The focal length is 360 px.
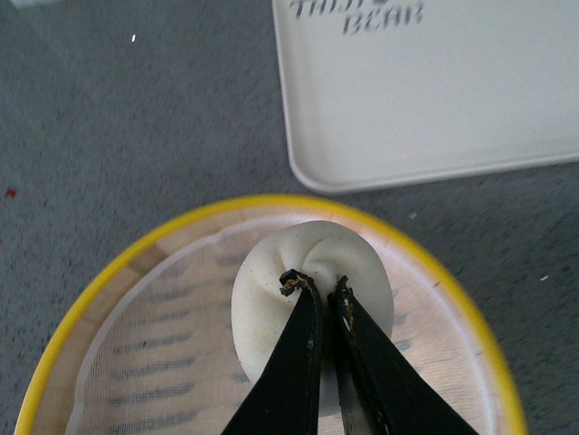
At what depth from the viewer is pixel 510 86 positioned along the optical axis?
0.298m

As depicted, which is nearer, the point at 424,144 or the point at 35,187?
the point at 424,144

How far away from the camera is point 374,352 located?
2.83 inches

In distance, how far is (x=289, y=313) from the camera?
96 mm

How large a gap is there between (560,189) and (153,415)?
295 mm

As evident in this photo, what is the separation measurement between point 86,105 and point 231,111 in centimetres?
15.2

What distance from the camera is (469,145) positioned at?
27.2 centimetres

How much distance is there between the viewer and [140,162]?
30.1cm

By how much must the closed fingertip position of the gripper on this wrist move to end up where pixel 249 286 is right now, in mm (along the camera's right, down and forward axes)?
(-20, -3, 2)

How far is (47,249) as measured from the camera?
0.902 feet

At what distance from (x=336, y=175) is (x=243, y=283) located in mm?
179

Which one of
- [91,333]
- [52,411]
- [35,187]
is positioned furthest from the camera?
[35,187]

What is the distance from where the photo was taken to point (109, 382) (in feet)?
0.632

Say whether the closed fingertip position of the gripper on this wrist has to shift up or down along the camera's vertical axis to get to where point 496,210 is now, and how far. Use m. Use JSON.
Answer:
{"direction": "up", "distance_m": 0.030}

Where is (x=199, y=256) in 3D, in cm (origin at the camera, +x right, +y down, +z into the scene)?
(-5.3, 2.0, 21.6)

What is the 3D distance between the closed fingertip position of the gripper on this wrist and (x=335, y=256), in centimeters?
1.3

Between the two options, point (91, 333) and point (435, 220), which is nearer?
point (91, 333)

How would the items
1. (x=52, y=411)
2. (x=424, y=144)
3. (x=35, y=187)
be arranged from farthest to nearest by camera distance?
(x=35, y=187)
(x=424, y=144)
(x=52, y=411)

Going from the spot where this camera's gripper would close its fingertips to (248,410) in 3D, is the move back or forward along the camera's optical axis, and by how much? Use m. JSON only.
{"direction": "back", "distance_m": 0.043}

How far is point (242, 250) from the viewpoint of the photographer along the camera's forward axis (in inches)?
8.56

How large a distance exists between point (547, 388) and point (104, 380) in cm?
24.3

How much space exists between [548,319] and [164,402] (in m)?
0.226

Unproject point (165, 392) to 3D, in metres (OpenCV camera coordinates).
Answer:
(-0.067, 0.091, 0.192)

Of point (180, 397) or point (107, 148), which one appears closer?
point (180, 397)

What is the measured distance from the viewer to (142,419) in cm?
18.8

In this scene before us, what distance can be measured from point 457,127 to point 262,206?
0.595 feet

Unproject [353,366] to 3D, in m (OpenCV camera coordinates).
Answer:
(0.013, 0.028, 0.070)
